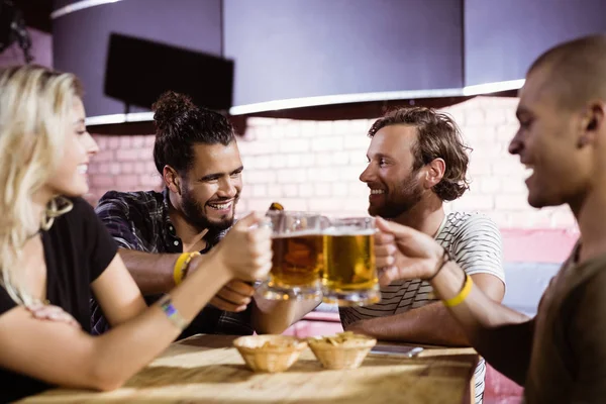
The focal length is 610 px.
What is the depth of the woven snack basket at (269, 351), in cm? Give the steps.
Edge pixels: (233, 346), (306, 346)
True size ≈ 16.9 cm
Size in the image = 306 − 233 = 73 px
Distance from the camera = focal length × true size ÷ size in the image = 610 × 16.9 ÷ 73 = 141.2 cm
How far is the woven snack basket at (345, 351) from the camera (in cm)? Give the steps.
Edge pixels: (310, 349), (376, 340)
True size ≈ 15.6 cm
Size in the image = √((376 − 310)² + (349 − 340)²) = 67 px
Distance from the camera = focal length × true size ÷ size in the image = 610 × 15.6 ÷ 67 = 142.0 cm
